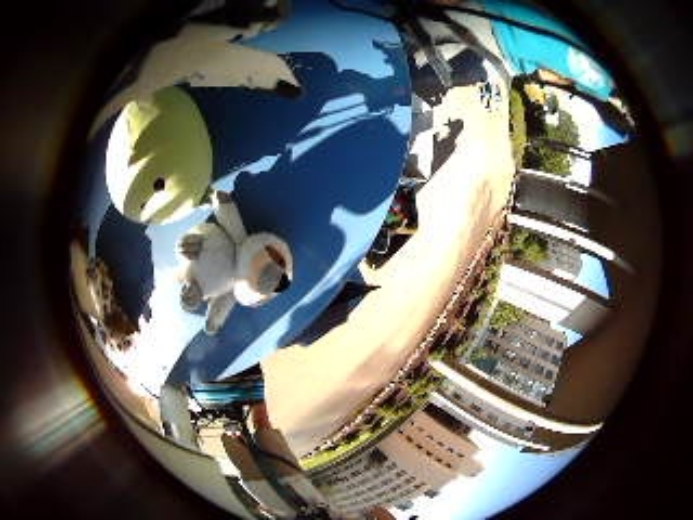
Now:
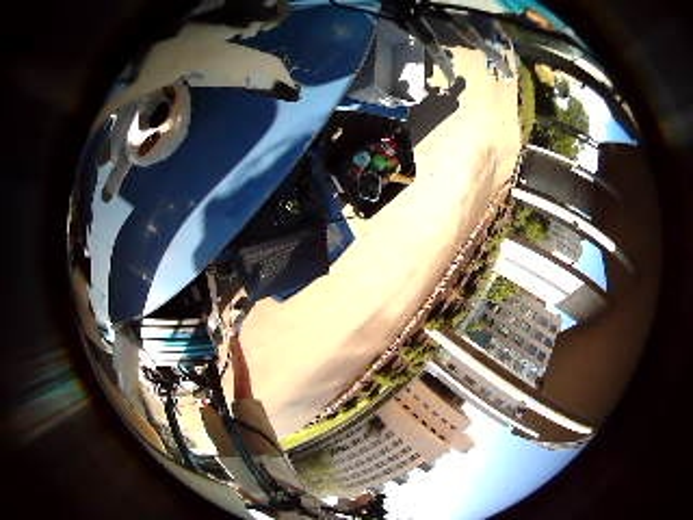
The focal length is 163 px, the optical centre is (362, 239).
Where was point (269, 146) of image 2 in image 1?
[337, 269]
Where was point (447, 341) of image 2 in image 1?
[451, 371]
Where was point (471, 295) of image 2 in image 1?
[473, 324]
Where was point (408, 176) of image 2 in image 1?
[412, 227]
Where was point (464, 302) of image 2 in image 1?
[467, 331]
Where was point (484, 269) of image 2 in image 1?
[484, 297]
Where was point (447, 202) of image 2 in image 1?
[446, 239]
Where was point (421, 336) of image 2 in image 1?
[424, 368]
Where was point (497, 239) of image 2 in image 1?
[496, 266]
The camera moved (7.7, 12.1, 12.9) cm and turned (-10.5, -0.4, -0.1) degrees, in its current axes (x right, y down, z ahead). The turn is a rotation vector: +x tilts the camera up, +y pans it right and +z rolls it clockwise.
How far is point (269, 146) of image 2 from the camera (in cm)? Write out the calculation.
In image 1: (337, 269)
Lens distortion: too large to triangulate
Estimated depth: about 17.5 cm
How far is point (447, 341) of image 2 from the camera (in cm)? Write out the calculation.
In image 1: (451, 371)
Lens distortion: too large to triangulate
Estimated depth: about 368.7 cm
